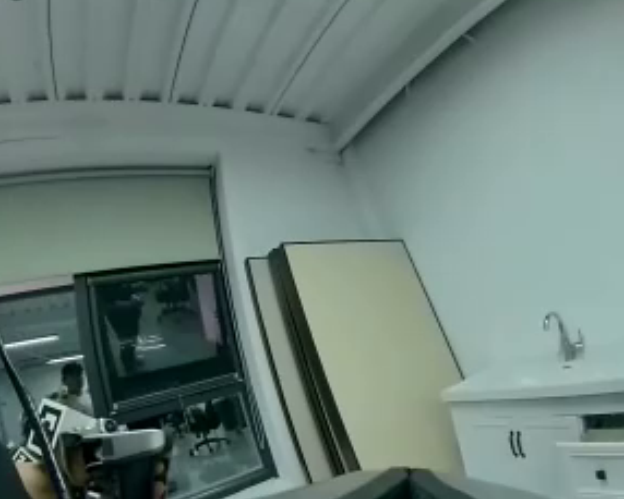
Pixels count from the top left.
How far does the camera sit from pixel [476, 327], in meters? Approximately 1.78 m.
Is pixel [409, 40] in front of pixel [577, 386], as seen from the camera? Write 1 for yes and 0 for no. 0
Tell me if pixel [579, 155] is beyond 3 m from the camera. Write 1 for yes and 0 for no. 0
Which has more distance from the camera: pixel [158, 210] or pixel [461, 341]? Pixel [158, 210] sits farther back.
Let me know whether pixel [297, 127] is farther from the camera than 6 m. Write 1 for yes and 0 for no. 0
